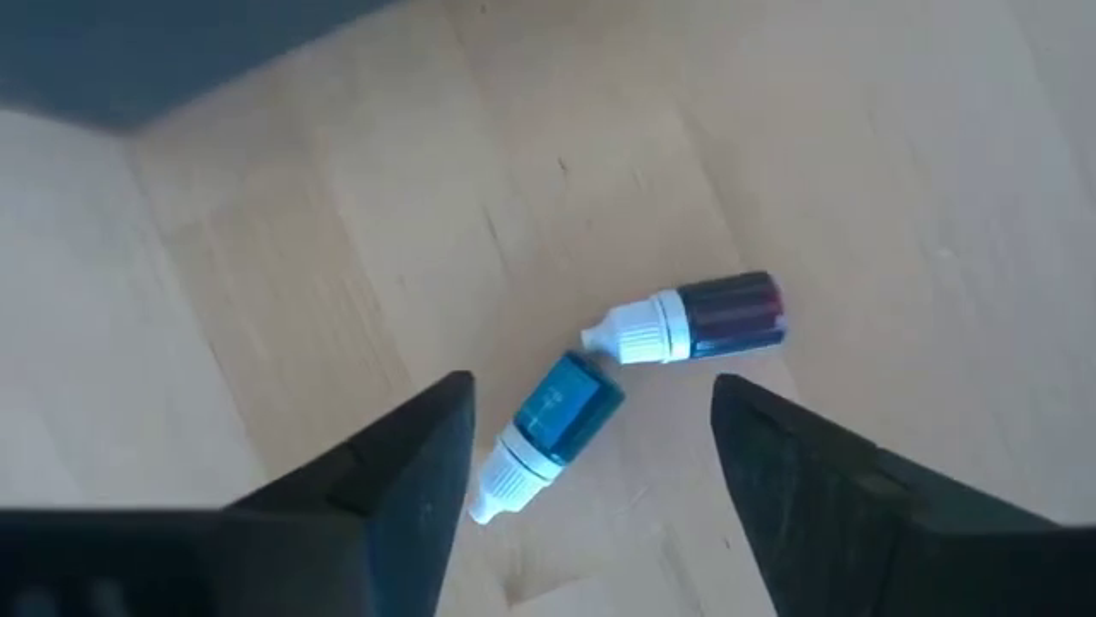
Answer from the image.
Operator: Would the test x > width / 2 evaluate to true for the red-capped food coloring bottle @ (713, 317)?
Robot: yes
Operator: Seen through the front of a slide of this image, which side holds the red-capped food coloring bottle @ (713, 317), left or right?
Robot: right
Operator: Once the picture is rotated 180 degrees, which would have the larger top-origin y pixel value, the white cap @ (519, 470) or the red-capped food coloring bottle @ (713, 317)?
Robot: the red-capped food coloring bottle
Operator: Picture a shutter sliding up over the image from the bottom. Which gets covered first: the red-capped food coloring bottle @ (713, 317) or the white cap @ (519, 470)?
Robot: the white cap
